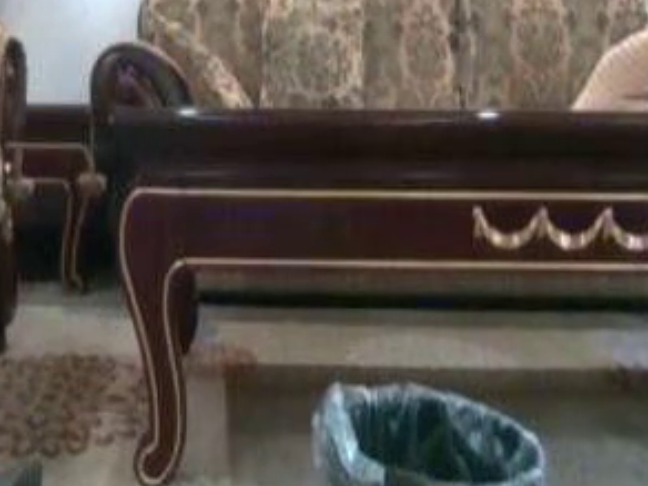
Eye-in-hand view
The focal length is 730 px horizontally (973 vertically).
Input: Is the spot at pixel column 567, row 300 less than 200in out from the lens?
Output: Yes.
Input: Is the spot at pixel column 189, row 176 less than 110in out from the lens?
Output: Yes.
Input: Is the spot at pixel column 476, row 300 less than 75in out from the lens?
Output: No.
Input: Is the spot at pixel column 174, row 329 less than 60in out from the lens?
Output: Yes.
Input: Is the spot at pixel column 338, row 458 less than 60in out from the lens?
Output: Yes.
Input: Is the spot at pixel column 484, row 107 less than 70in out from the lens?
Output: No.
